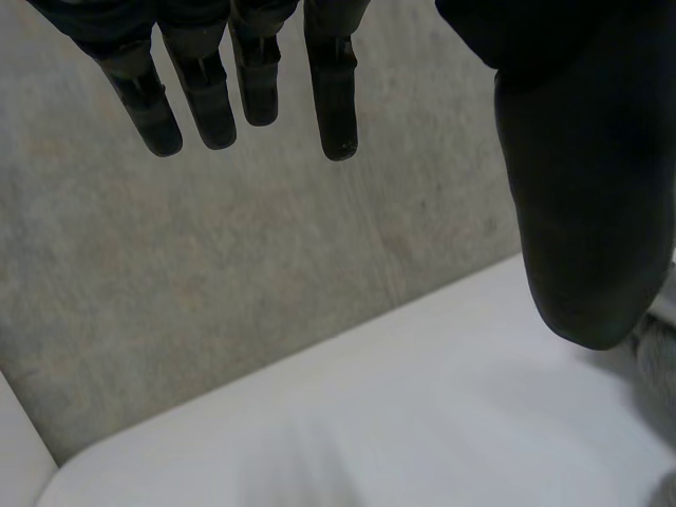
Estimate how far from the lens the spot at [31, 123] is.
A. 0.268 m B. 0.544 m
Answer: B.
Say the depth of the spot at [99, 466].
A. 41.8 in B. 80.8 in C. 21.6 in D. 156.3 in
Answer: C.
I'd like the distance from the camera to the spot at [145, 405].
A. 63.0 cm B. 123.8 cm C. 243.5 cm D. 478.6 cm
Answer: A.
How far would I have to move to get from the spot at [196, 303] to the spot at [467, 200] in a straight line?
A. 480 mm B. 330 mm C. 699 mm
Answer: A.
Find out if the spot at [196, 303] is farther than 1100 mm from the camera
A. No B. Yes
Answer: A.
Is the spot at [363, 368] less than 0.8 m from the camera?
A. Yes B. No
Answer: A.
